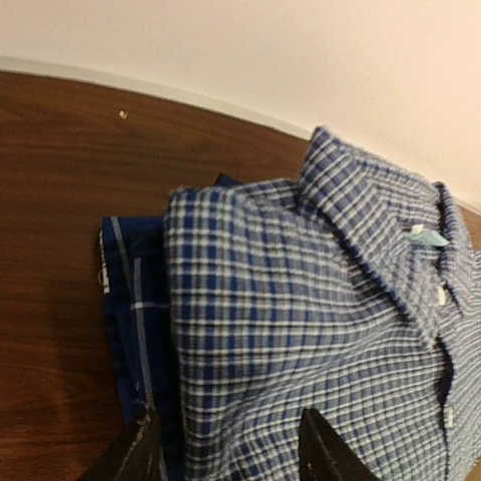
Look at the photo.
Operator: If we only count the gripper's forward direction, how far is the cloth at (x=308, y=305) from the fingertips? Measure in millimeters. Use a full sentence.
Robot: Looking down the gripper's axis, the fingertips are behind the cloth at (x=308, y=305) by 35 millimeters.
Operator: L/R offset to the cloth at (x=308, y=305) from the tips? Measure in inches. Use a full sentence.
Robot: The left-right offset of the cloth at (x=308, y=305) with respect to the end effector is 1.1 inches to the right.
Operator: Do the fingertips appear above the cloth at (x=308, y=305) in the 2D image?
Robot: No.
